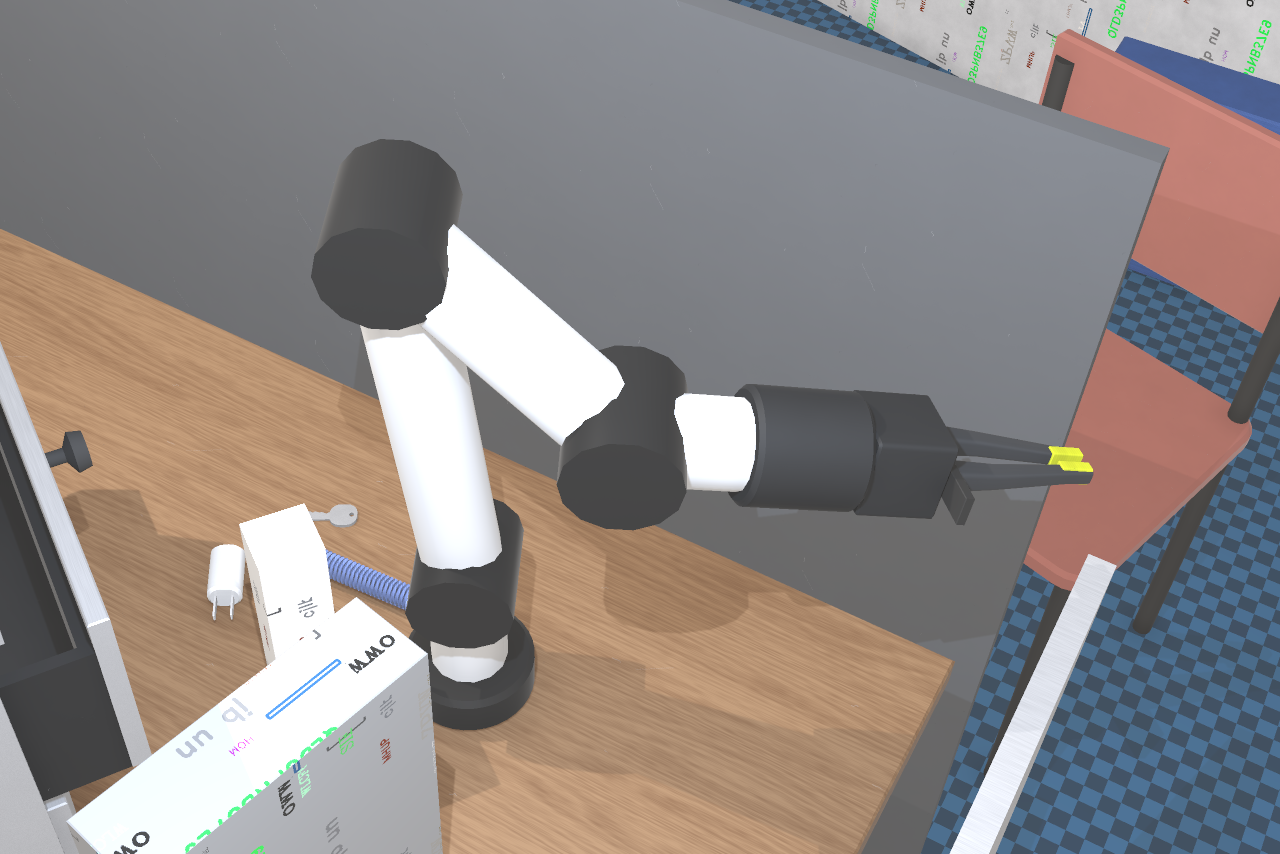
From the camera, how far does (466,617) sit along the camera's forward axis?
1.064 meters

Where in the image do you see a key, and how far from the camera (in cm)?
(337,515), 128.2 cm

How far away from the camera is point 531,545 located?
50.15 inches

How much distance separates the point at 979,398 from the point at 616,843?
431mm

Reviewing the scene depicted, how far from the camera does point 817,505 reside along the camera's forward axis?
0.930m

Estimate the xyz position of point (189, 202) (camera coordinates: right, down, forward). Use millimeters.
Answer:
(-442, -220, 1563)

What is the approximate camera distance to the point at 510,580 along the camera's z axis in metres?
1.066

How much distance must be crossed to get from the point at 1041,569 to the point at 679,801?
3.047ft

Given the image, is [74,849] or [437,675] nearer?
[74,849]

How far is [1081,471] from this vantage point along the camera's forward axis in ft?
3.214

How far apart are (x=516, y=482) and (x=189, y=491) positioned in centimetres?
26.5

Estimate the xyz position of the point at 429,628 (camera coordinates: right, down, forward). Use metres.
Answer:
(-0.142, 0.136, 1.074)

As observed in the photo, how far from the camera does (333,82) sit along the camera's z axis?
4.437ft

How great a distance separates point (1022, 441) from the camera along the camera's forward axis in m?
0.993

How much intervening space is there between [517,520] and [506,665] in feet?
0.386

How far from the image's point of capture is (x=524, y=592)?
1241mm

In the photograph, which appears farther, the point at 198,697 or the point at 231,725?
the point at 198,697

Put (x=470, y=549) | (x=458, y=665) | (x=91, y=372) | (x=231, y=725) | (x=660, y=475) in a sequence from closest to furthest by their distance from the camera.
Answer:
(x=231, y=725)
(x=660, y=475)
(x=470, y=549)
(x=458, y=665)
(x=91, y=372)
